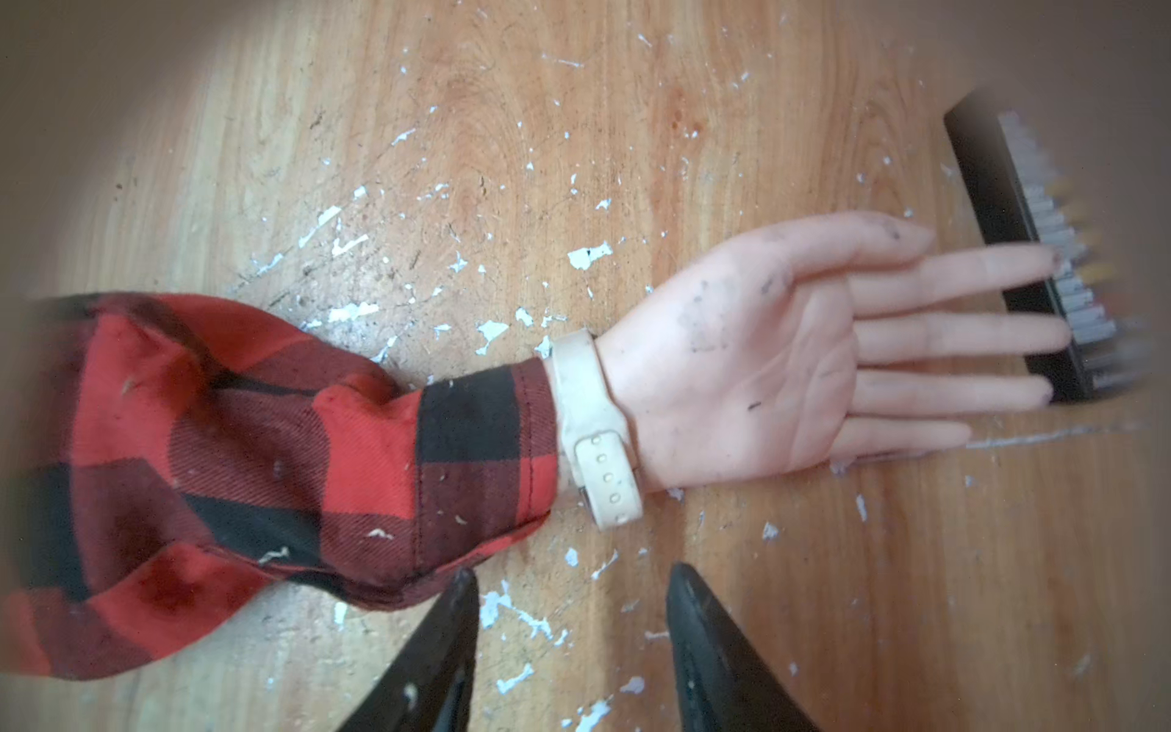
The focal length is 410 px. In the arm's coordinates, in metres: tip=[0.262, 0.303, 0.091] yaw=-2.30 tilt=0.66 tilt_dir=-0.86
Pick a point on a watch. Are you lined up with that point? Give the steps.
Watch: at (593, 413)
Spot straight below the gripper: (557, 525)
Error right in the picture ≈ 0.007 m
Error up in the picture ≈ 0.040 m
Picture right, in the arm's axes = (cos(yaw), sin(yaw)) = (cos(-2.30), sin(-2.30)) = (-0.666, -0.746)
Picture up, in the arm's axes = (-sin(yaw), cos(yaw)) = (0.746, -0.666)
Move = error right × picture right + error up × picture up = 0.007 × (-0.666, -0.746) + 0.040 × (0.746, -0.666) = (0.025, -0.032) m
New position = tip + move = (0.262, 0.303) + (0.025, -0.032) = (0.287, 0.271) m
Length of the move = √(0.025² + (-0.032)²) = 0.041 m
Lined up (within 0.02 m)? 0.041 ≥ 0.02, so no
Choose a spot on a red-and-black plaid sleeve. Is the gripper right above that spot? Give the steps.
Red-and-black plaid sleeve: at (254, 455)
Spot straight below the gripper: (557, 525)
Error right in the picture ≈ -0.086 m
Error up in the picture ≈ 0.028 m
Picture right, in the arm's axes = (cos(yaw), sin(yaw)) = (cos(-2.30), sin(-2.30)) = (-0.666, -0.746)
Picture up, in the arm's axes = (-sin(yaw), cos(yaw)) = (0.746, -0.666)
Move = error right × picture right + error up × picture up = -0.086 × (-0.666, -0.746) + 0.028 × (0.746, -0.666) = (0.078, 0.046) m
New position = tip + move = (0.262, 0.303) + (0.078, 0.046) = (0.340, 0.349) m
Length of the move = √(0.078² + 0.046²) = 0.091 m
Lined up (within 0.02 m)? 0.091 ≥ 0.02, so no
